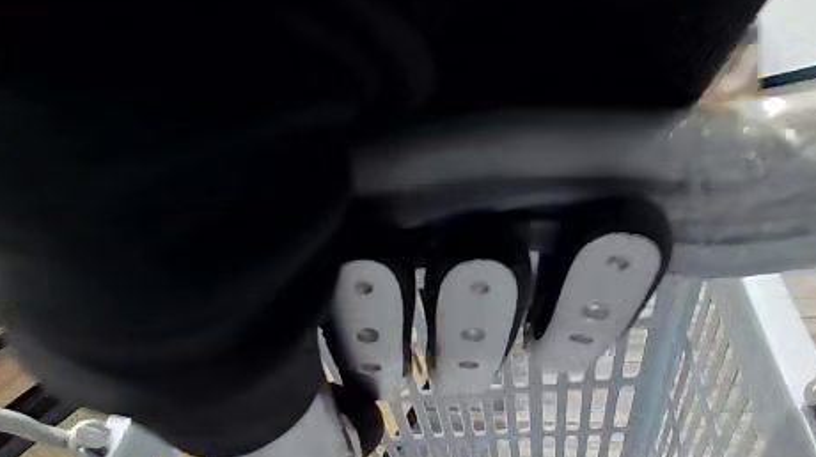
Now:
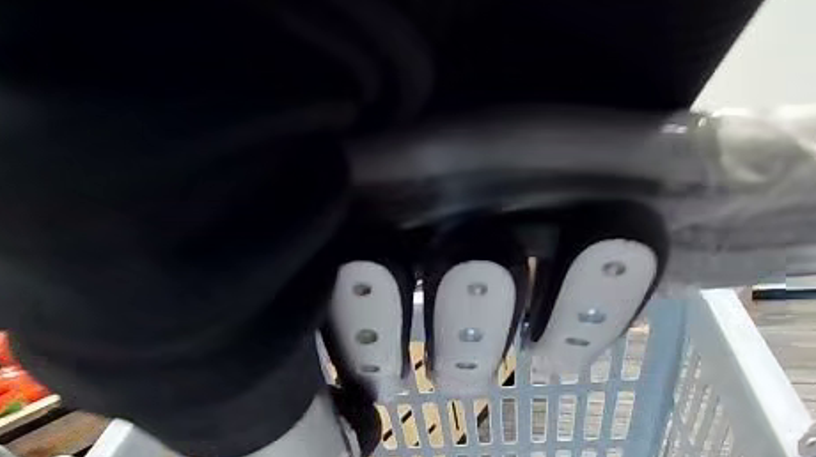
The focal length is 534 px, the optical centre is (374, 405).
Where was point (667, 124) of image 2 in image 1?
on the gripper
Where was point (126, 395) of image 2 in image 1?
on the gripper
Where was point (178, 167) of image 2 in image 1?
on the gripper
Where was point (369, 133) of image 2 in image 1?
on the gripper
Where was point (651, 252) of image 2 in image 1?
on the gripper
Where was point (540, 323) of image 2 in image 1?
on the gripper
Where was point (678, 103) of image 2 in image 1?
on the gripper
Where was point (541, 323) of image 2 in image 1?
on the gripper
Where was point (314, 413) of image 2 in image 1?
on the gripper
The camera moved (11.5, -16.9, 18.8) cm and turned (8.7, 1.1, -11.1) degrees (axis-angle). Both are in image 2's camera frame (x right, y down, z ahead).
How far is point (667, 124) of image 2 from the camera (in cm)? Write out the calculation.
In image 1: it moves with the camera, so can't triangulate
Estimated depth ≈ 6.4 cm
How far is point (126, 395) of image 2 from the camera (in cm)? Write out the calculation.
In image 1: it moves with the camera, so can't triangulate
Estimated depth ≈ 6.5 cm
